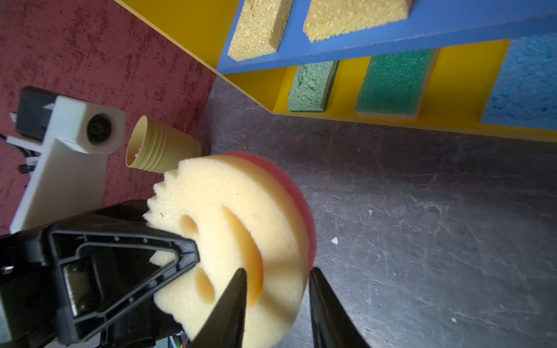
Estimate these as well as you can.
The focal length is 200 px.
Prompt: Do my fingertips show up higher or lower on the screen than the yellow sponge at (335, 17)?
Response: Lower

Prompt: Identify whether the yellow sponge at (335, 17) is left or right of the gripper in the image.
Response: Right

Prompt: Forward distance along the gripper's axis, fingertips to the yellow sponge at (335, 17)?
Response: 116 mm

